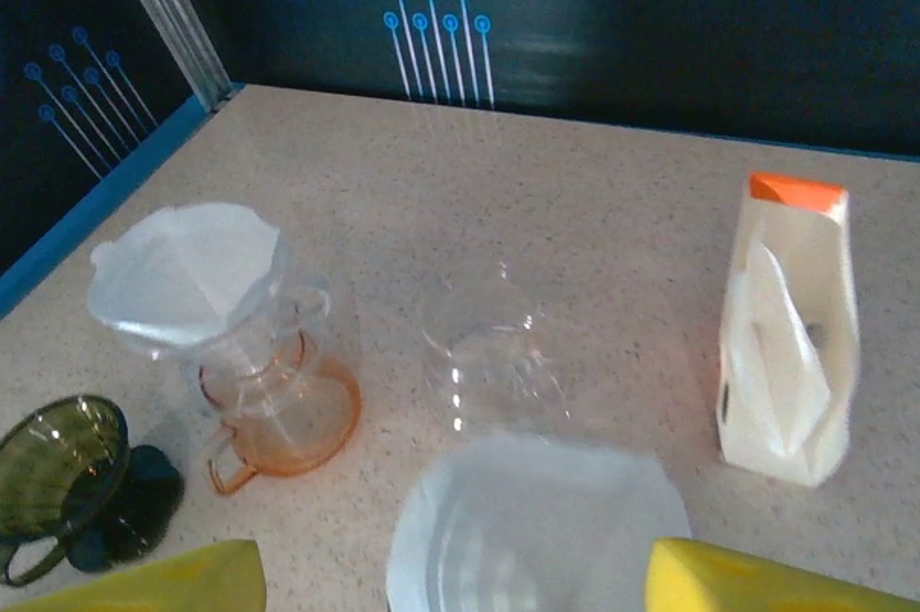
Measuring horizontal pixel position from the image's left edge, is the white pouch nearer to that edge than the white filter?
no
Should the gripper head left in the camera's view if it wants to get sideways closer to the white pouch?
no
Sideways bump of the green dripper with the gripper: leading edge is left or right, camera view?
left
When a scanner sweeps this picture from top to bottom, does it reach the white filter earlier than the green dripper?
yes
